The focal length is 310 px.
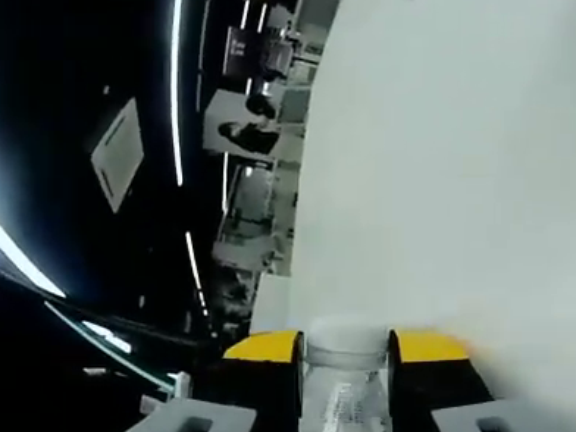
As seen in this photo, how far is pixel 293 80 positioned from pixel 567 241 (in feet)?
11.859

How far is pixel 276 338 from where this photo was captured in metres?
0.103

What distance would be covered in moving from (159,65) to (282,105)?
6.961 ft

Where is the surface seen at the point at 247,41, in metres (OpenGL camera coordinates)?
(-0.502, 1.865, -2.996)

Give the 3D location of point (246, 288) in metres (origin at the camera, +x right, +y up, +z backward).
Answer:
(-0.745, -1.256, -5.280)

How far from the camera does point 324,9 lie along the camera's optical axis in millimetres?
1930

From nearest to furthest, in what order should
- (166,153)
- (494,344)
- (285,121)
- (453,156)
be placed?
(494,344)
(453,156)
(285,121)
(166,153)

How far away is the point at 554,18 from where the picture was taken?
60mm

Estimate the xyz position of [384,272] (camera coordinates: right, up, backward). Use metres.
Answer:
(0.058, -0.035, -0.183)

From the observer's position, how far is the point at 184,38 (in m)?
4.197

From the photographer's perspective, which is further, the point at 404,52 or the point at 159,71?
the point at 159,71

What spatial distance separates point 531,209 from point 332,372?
8.8 cm

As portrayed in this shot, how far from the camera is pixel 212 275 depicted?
5313 millimetres

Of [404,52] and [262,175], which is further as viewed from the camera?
[262,175]

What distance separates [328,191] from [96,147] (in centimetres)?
290.4

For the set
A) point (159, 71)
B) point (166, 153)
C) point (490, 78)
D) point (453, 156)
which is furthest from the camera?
point (166, 153)

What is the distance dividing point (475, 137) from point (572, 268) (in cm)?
7.2

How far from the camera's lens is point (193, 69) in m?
4.855

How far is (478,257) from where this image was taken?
0.099 meters

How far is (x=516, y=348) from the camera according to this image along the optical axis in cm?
7.0

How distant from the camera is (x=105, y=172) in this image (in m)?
2.760

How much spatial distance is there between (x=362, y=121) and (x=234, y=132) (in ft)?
10.665

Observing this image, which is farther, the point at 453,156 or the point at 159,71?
the point at 159,71
